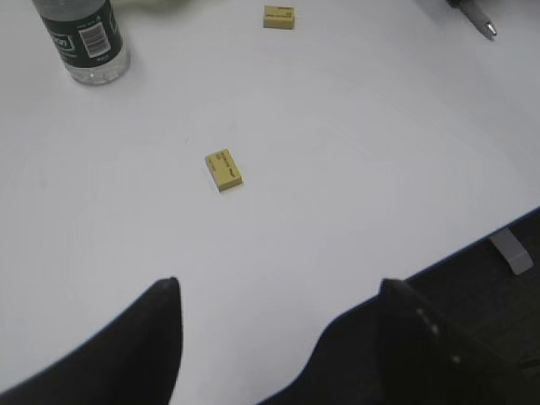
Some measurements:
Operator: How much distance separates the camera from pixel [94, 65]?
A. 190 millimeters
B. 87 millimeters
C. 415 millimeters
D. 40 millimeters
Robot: C. 415 millimeters
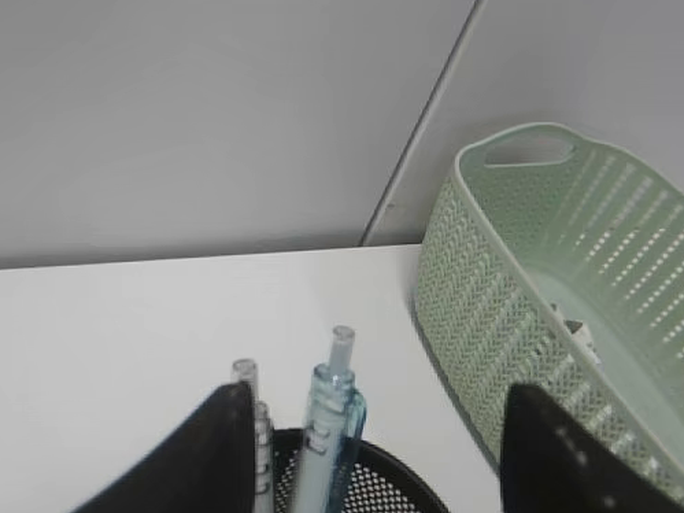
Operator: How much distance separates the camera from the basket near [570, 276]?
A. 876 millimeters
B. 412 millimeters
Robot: B. 412 millimeters
